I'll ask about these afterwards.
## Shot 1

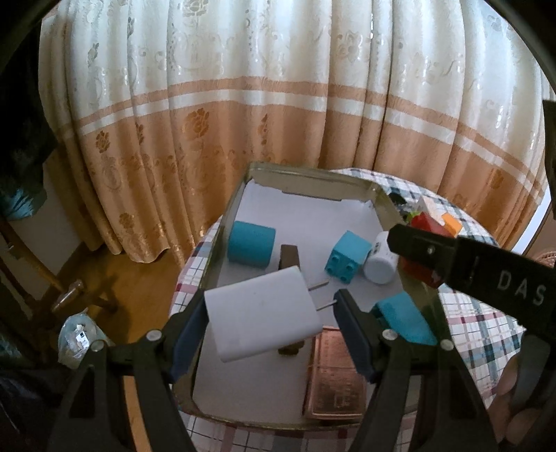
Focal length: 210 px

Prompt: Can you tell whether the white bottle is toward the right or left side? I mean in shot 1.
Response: right

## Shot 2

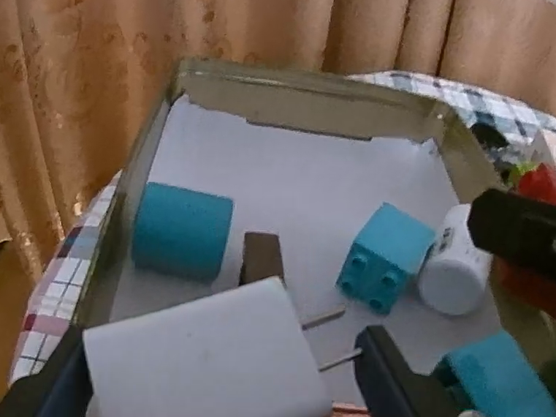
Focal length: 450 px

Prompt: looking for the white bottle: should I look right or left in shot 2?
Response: right

